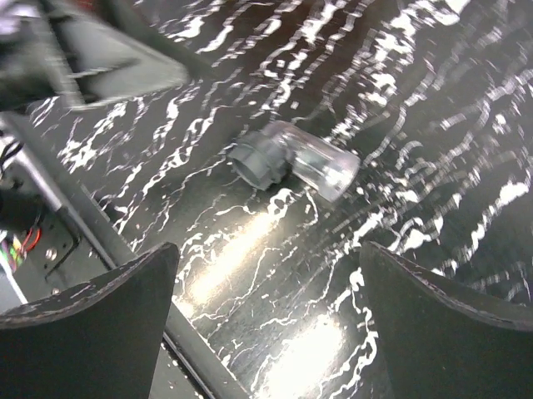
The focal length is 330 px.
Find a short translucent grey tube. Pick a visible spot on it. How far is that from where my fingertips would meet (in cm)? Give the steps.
Where the fingertips would meet: at (265, 245), depth ~ 14.9 cm
Short translucent grey tube: at (261, 157), depth ~ 35.7 cm
Ahead = object depth - fingertip depth = 35.7 - 14.9 = 20.8 cm
Right of the fingertips ~ -0.7 cm
Down from the fingertips ~ -6.9 cm
Straight-line distance = sqrt(ahead**2 + right**2 + down**2) = sqrt(20.8**2 + (-0.7)**2 + (-6.9)**2) = 21.9 cm
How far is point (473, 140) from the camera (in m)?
0.362
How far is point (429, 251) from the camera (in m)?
0.347
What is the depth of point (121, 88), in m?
0.239
